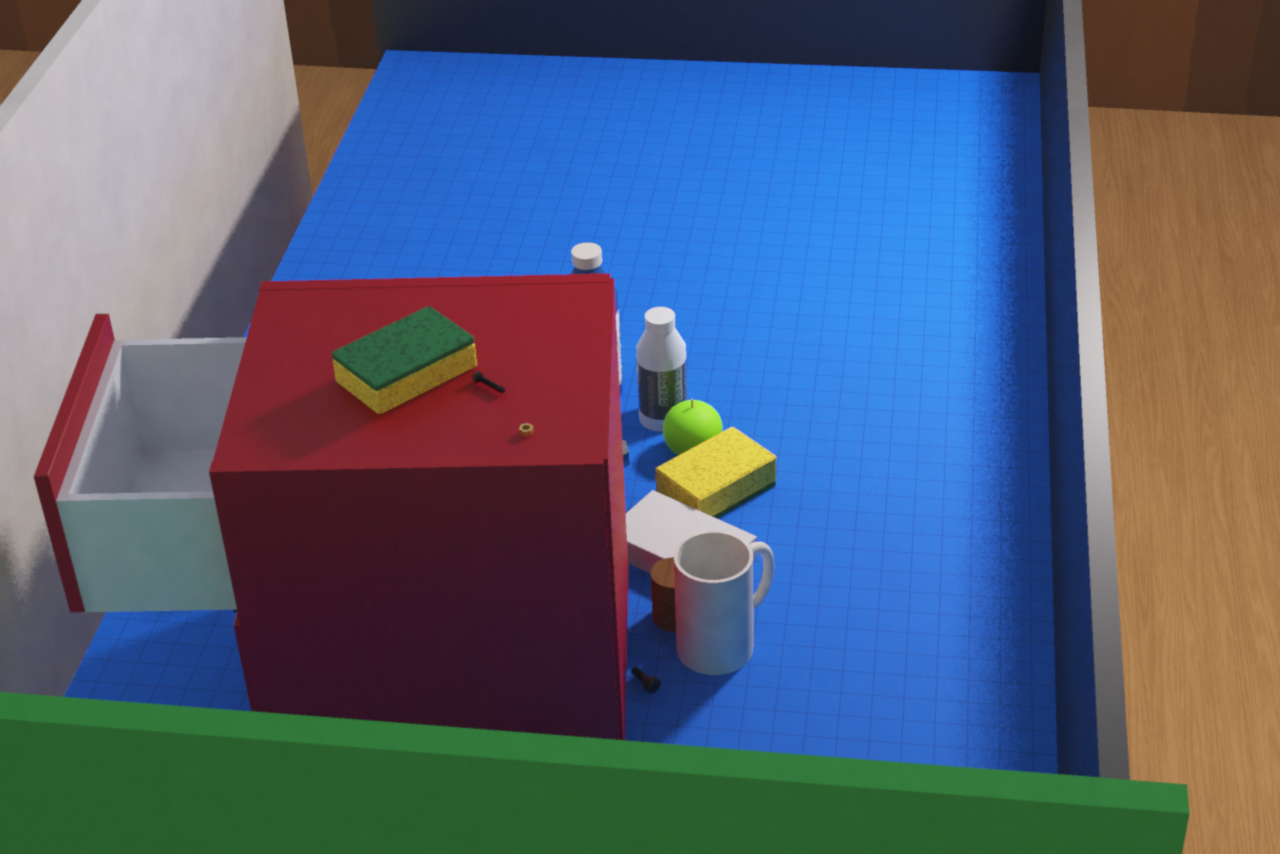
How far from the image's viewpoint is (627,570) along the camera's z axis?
1.95 meters

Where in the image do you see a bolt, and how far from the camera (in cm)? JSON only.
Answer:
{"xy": [487, 382], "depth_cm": 165.5}

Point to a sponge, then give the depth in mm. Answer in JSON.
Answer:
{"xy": [718, 474], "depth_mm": 2032}

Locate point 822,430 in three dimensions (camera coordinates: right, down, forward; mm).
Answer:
(187, 4, 2144)

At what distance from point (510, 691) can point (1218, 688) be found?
4.816ft

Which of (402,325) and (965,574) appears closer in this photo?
(402,325)

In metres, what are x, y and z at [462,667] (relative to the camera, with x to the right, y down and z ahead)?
(-0.145, 0.197, 1.707)

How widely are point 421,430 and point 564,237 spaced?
870 mm

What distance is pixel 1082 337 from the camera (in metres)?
1.80

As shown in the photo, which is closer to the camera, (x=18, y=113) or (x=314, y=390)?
(x=314, y=390)

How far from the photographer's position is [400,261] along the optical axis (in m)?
2.42

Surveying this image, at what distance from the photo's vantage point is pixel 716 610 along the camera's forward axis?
1820mm

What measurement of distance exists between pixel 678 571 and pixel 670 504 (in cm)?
20.4

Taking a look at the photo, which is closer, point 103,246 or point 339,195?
point 103,246

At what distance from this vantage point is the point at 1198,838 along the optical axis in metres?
2.66

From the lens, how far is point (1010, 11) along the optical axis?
2686mm

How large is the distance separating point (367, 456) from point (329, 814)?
18.91 inches

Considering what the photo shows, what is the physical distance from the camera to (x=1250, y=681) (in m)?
2.88

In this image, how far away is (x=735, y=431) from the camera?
6.843 feet
